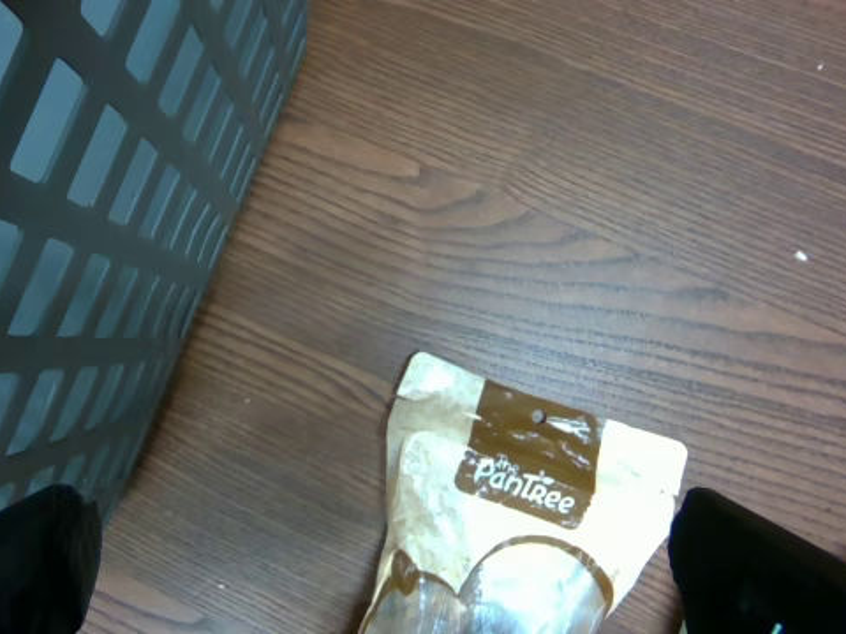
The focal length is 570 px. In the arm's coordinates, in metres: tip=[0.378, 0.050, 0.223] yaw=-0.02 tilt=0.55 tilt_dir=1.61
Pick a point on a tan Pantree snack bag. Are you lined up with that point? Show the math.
Tan Pantree snack bag: at (533, 490)
Going straight down, the gripper lands at: (377, 418)
Error right in the picture ≈ 0.083 m
Error up in the picture ≈ -0.034 m
Picture right, in the arm's axes = (cos(yaw), sin(yaw)) = (cos(-0.02), sin(-0.02)) = (1.000, -0.020)
Picture up, in the arm's axes = (-sin(yaw), cos(yaw)) = (0.020, 1.000)
Move = error right × picture right + error up × picture up = 0.083 × (1.000, -0.020) + (-0.034) × (0.020, 1.000) = (0.082, -0.036) m
Target = tip + move = (0.378, 0.050) + (0.082, -0.036) = (0.460, 0.014) m
Length of the move = √(0.082² + (-0.036)²) = 0.090 m
Lined up (within 0.02 m)? 0.090 ≥ 0.02, so no
